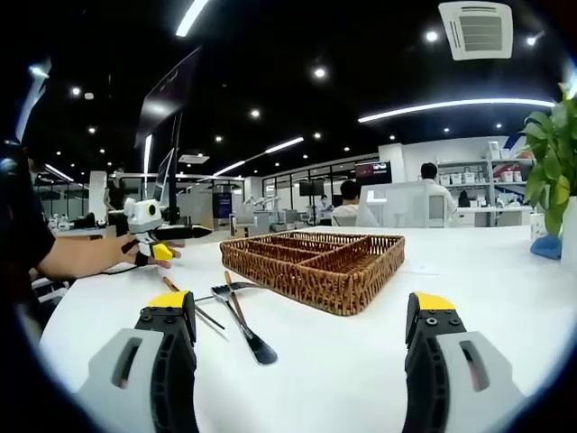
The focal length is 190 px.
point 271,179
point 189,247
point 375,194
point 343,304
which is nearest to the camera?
point 343,304

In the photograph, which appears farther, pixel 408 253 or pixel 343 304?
pixel 408 253

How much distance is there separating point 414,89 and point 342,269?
128.42 inches

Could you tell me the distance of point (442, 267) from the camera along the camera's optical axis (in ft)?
0.929

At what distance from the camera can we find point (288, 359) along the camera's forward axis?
127 mm

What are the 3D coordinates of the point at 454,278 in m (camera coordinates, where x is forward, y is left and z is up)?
(0.225, -0.264, -0.115)

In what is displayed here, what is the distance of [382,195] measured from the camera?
1044 mm

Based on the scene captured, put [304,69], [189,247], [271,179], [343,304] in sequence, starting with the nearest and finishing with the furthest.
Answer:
[343,304] → [189,247] → [304,69] → [271,179]

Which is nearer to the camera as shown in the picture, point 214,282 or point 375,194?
point 214,282

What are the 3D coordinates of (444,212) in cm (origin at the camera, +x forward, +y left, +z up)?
(166.3, -162.6, -2.4)

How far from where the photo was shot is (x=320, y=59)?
1920 mm

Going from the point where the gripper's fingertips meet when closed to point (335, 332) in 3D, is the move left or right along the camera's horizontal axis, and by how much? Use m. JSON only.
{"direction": "right", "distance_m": 0.027}

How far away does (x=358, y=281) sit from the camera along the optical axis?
19.3 cm

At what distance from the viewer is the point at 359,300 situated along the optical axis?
19.5 centimetres

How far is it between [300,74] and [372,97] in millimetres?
1307

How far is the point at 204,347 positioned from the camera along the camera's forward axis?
131mm

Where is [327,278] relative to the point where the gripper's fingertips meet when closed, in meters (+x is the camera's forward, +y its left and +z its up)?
(0.078, -0.022, -0.022)

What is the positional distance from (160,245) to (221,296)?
5.52 inches

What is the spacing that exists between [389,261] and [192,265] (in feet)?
1.401

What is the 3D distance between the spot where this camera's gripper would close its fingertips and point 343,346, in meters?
0.079

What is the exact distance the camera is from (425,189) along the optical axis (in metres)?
0.839

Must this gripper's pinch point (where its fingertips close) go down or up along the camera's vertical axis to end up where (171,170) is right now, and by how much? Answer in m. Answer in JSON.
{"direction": "up", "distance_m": 0.244}

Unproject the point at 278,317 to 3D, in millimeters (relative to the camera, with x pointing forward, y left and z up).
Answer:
(201, 24, -128)

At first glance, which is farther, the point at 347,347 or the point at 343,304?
the point at 343,304

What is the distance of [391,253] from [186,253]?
1.858 ft

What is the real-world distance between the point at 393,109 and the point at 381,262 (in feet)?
11.971

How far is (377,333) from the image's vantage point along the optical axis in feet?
0.496
